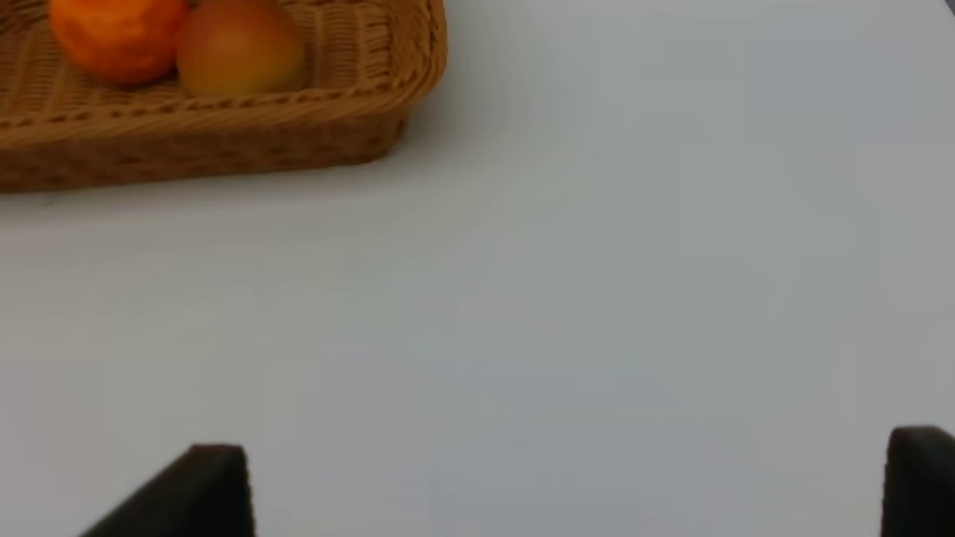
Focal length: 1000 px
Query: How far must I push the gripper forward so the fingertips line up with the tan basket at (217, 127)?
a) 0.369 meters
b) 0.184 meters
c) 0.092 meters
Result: a) 0.369 meters
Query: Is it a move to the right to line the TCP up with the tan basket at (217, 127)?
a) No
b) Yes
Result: a) No
